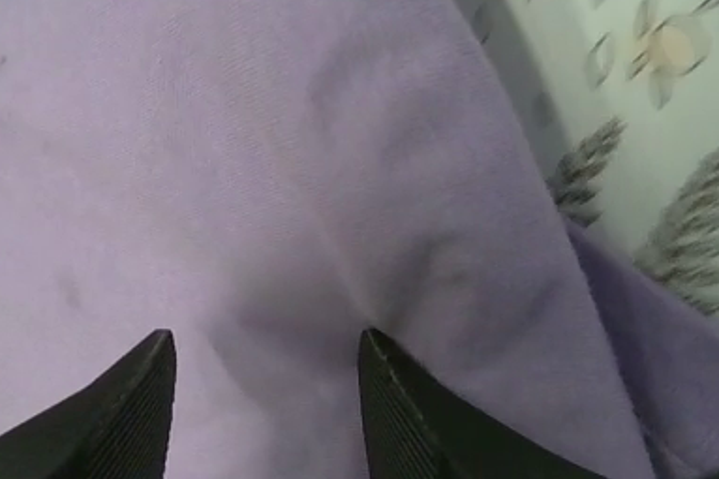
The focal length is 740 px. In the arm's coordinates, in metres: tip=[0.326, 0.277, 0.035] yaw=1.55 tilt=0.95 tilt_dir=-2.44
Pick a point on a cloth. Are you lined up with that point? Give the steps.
Cloth: at (162, 40)
Where the gripper would land if lowered vertically: (299, 333)
Error right in the image: about -0.032 m
Error up in the image: about 0.060 m
Image right, in the arm's axes = (cos(yaw), sin(yaw)) = (cos(1.55), sin(1.55)) = (0.021, 1.000)
Image up, in the arm's axes = (-sin(yaw), cos(yaw)) = (-1.000, 0.021)
Move = error right * image right + error up * image up = -0.032 * (0.021, 1.000) + 0.060 * (-1.000, 0.021) = (-0.061, -0.031) m
New position = tip + move = (0.326, 0.277) + (-0.061, -0.031) = (0.265, 0.246) m
Distance to move = sqrt((-0.061)^2 + (-0.031)^2) = 0.068 m
Lined up (within 0.02 m)? 0.068 >= 0.02, so no
